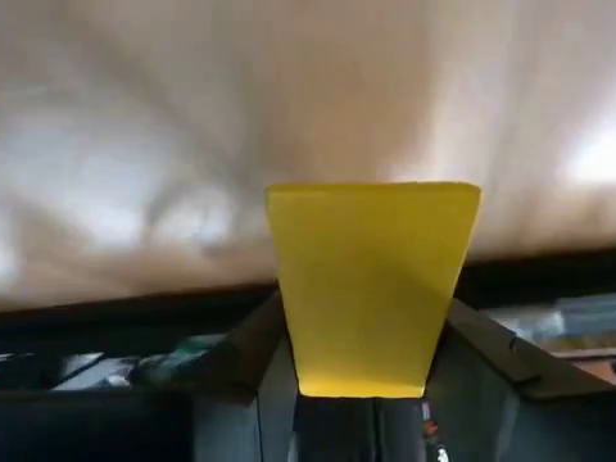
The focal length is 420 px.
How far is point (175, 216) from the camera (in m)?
0.10
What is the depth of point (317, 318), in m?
0.08
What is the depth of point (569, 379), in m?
0.06
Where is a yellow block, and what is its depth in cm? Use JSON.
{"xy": [370, 238], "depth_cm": 6.5}
